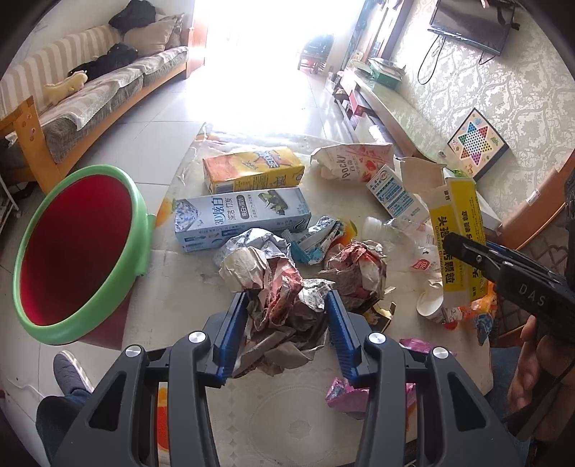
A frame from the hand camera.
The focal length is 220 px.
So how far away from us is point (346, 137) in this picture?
1416 mm

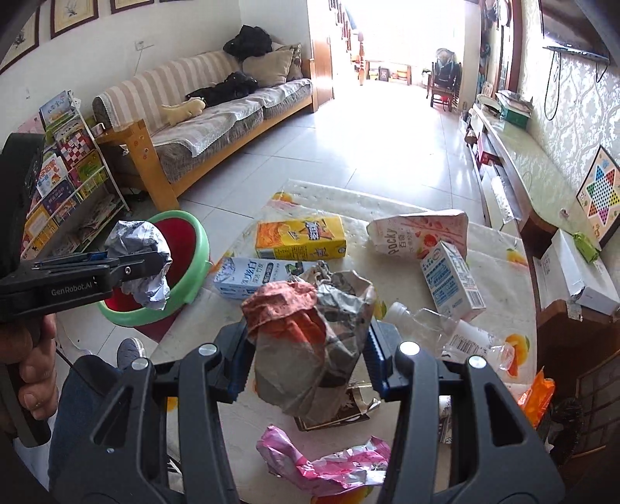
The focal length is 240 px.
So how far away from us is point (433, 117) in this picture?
2139 mm

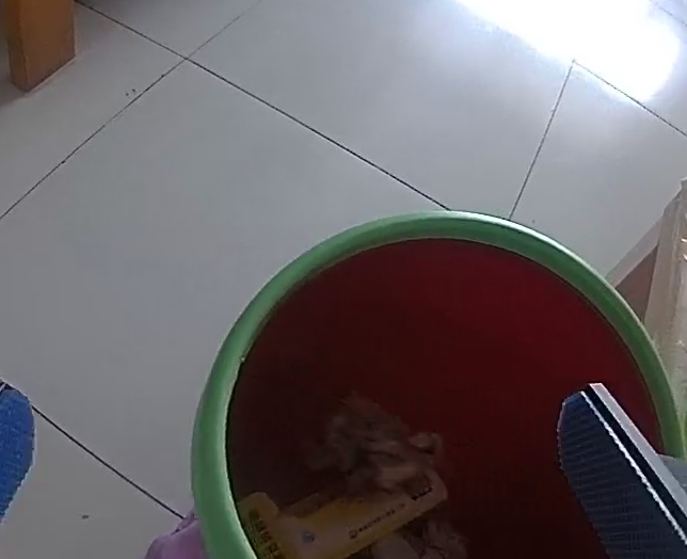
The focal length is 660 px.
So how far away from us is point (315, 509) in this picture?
444 mm

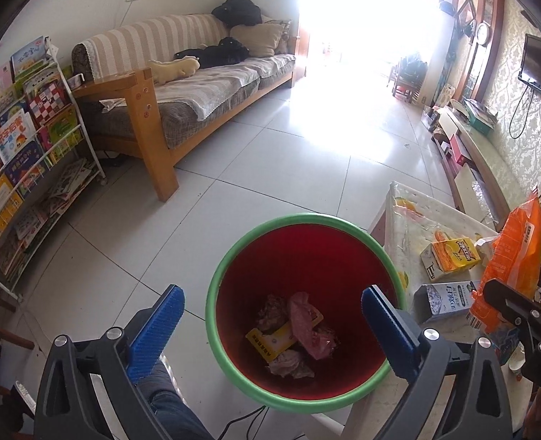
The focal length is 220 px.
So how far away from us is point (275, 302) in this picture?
417 mm

